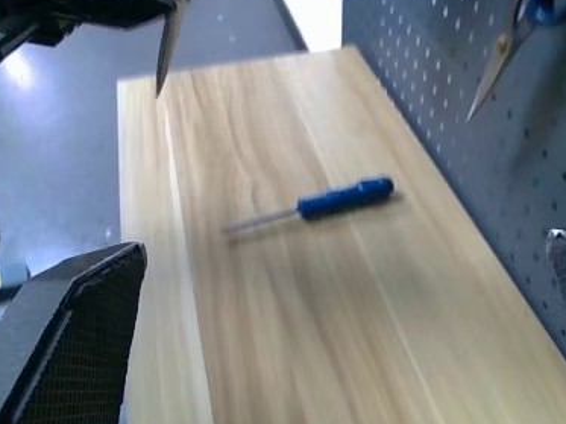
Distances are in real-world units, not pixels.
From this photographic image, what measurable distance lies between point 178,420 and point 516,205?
290 mm

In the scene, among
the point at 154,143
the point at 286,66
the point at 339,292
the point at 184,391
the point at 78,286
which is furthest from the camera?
the point at 286,66

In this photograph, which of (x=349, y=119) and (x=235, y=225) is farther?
(x=349, y=119)

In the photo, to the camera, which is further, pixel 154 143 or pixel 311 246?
pixel 154 143

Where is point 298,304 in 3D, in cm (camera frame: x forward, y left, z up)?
(44.4, -1.2, -6.9)

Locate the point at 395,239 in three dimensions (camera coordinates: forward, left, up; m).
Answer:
(0.490, -0.093, -0.023)

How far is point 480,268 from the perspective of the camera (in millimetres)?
461

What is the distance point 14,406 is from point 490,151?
1.537 feet

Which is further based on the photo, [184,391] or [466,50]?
[466,50]

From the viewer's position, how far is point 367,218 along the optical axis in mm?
510

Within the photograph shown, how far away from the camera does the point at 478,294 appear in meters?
0.442

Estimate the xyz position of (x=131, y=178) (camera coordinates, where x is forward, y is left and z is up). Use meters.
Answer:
(0.574, 0.144, 0.032)

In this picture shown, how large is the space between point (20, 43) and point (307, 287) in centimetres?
25.6

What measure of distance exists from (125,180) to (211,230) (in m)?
0.119

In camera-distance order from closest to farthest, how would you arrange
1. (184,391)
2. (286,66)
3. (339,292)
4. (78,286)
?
1. (78,286)
2. (184,391)
3. (339,292)
4. (286,66)

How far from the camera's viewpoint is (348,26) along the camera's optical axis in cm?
79.8

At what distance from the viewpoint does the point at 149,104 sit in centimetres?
69.4

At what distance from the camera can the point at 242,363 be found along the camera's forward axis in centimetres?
40.8

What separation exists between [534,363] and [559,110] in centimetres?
16.8

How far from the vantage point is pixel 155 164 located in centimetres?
58.7

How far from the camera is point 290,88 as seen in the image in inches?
26.87

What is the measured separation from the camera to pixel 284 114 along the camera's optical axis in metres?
0.640

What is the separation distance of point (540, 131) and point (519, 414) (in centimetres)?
18.6
